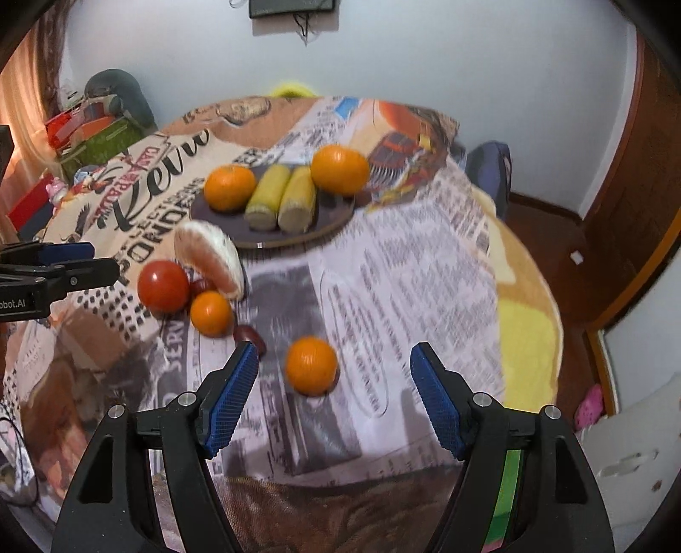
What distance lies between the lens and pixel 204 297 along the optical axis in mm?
185

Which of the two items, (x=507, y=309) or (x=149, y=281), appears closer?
(x=149, y=281)

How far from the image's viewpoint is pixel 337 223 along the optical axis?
25.8cm

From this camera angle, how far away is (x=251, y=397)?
16.3 cm

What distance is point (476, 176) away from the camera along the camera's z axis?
3.617ft

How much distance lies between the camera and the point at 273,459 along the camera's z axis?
0.443 ft

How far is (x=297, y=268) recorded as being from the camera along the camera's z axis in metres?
0.238

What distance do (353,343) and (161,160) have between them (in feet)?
1.397

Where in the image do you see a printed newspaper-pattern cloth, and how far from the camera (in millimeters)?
(404, 277), 232 millimeters

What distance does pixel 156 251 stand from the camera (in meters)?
0.247

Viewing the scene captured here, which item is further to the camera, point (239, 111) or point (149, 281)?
point (239, 111)

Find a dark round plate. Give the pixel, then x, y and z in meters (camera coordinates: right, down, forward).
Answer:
(328, 213), at (-0.005, -0.073, 0.274)

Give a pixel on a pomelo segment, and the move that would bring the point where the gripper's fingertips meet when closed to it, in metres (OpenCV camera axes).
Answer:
[211, 255], offset (-0.104, -0.059, 0.076)

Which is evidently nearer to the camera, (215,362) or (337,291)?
(215,362)

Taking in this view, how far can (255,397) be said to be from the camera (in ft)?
0.539

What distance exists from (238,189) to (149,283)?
0.474ft

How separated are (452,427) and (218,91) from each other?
1567mm

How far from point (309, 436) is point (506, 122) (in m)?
1.606

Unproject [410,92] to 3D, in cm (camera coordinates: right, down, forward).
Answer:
(38.3, -92.7, 100.5)

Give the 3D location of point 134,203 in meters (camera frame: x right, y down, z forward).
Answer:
(-0.305, -0.121, 0.307)

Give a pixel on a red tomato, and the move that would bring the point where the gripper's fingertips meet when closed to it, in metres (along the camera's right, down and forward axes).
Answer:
(163, 286), offset (-0.134, -0.033, 0.046)
